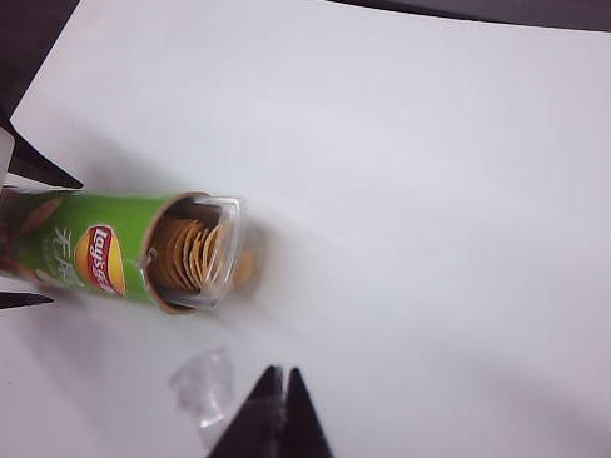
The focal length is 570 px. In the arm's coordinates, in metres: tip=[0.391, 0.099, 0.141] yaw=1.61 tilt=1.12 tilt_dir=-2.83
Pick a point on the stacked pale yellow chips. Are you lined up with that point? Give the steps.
Stacked pale yellow chips: pixel (193, 253)
Spot straight below the gripper: (534, 439)
Gap right in the picture ≈ -0.159 m
Gap up in the picture ≈ 0.088 m
Picture right, in the arm's axes = (cos(yaw), sin(yaw)) = (cos(1.61), sin(1.61)) = (-0.039, 0.999)
Picture up, in the arm's axes = (-sin(yaw), cos(yaw)) = (-0.999, -0.039)
Move = gap right × picture right + gap up × picture up = -0.159 × (-0.039, 0.999) + 0.088 × (-0.999, -0.039) = (-0.082, -0.162) m
Goal = tip + move = (0.391, 0.099) + (-0.082, -0.162) = (0.309, -0.063) m
Length of the move = √((-0.082)² + (-0.162)²) = 0.182 m
Lined up (within 0.02 m)? 0.182 ≥ 0.02, so no
